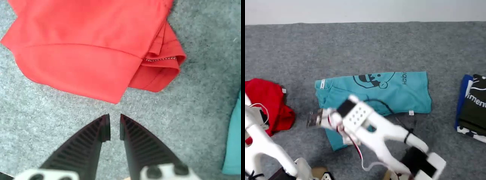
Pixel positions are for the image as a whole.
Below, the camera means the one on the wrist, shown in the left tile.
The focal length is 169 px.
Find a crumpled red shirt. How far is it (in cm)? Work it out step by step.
Position in the image: (94, 49)
Endpoints: (11, 52), (183, 52)
Size in the image = 183 - 11 = 172 px
Actual size ≈ 17.5 cm
Depth = focal length · actual size / size in the image = 169 · 17.5 / 172 = 17.2 cm
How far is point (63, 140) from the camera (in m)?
0.23
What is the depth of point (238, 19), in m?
0.18
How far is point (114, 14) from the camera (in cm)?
16.6
